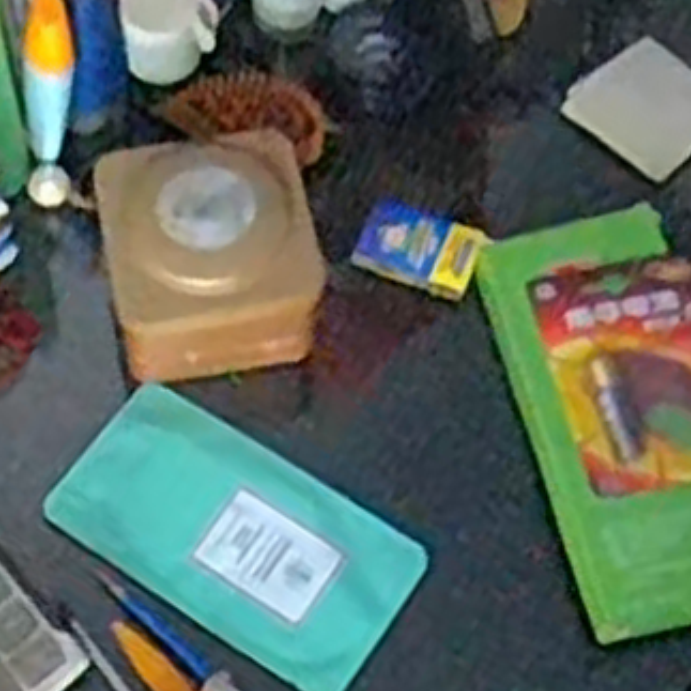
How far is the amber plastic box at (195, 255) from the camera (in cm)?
70.7
